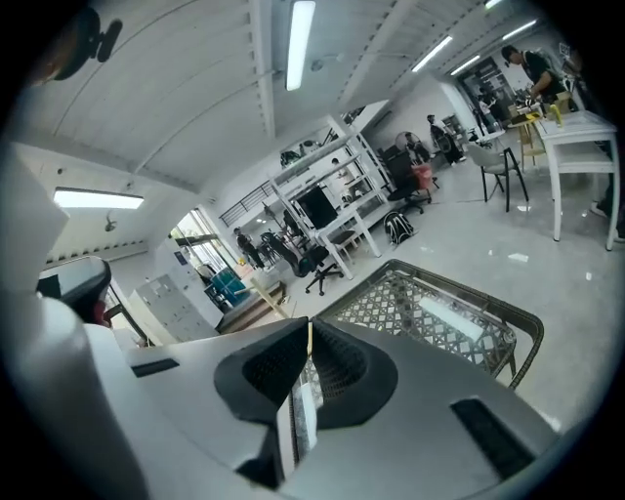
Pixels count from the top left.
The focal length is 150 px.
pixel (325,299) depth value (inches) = 74
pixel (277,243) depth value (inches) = 82
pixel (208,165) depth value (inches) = 88
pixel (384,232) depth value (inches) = 95
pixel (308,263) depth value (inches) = 82
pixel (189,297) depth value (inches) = 102
